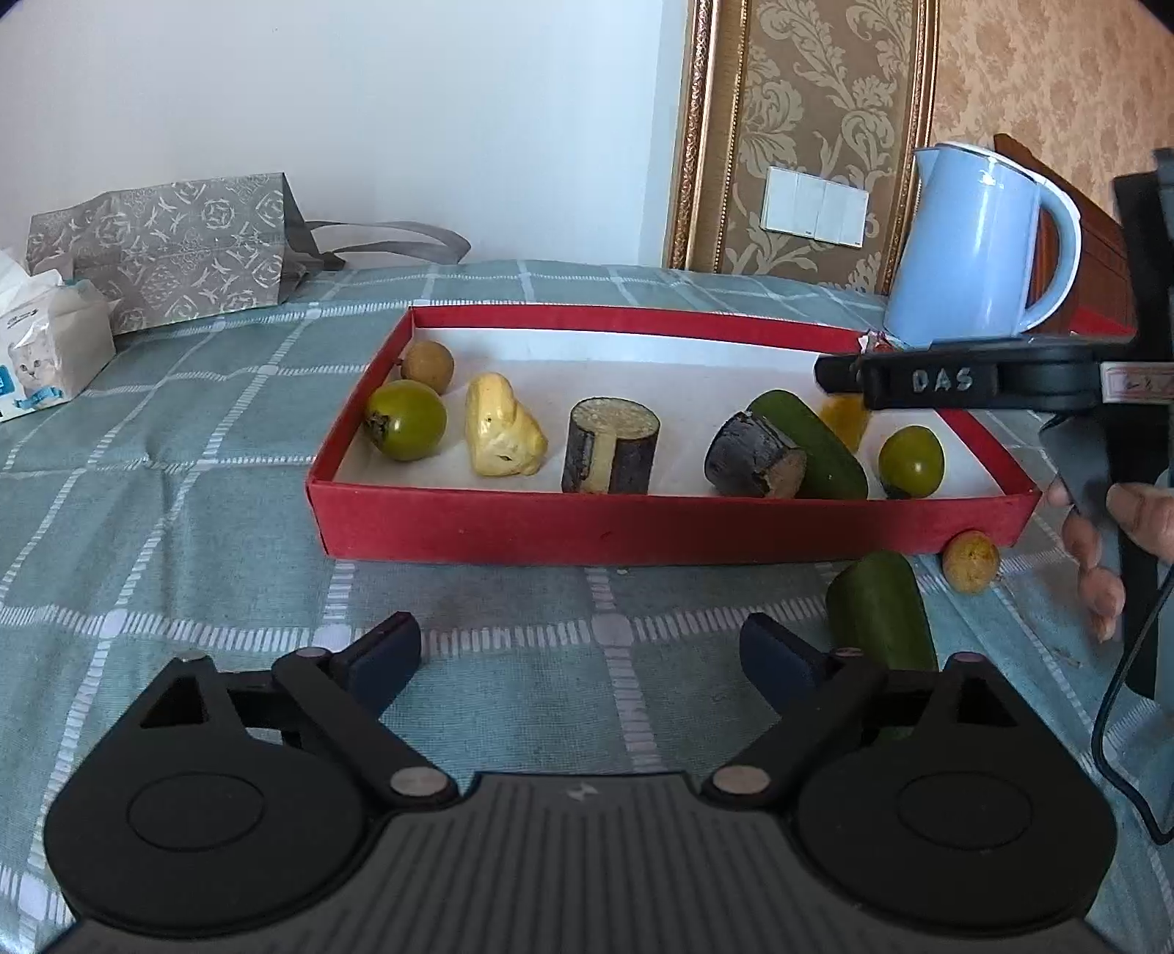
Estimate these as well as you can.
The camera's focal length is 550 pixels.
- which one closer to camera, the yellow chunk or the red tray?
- the red tray
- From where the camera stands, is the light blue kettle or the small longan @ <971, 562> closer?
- the small longan
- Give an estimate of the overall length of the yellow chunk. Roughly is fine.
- 0.04 meters
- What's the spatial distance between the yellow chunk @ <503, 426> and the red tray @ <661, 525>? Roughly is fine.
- 0.08 meters
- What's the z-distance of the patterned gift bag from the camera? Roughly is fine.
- 0.33 meters
